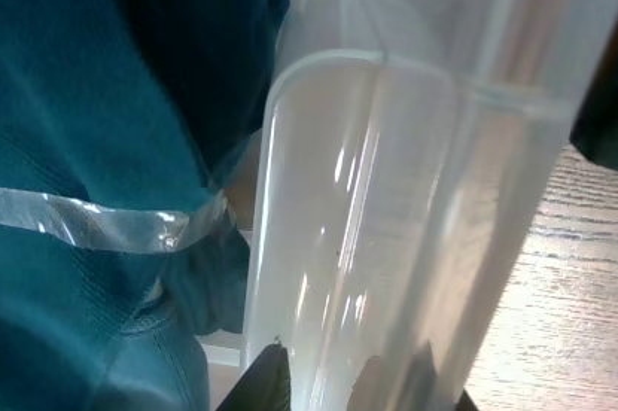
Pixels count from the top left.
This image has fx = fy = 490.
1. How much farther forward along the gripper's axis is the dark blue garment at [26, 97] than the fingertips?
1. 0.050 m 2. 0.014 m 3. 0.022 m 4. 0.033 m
4.
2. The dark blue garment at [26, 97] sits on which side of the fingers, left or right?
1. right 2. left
2.
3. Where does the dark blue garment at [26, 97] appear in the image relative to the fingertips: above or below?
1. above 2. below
1.
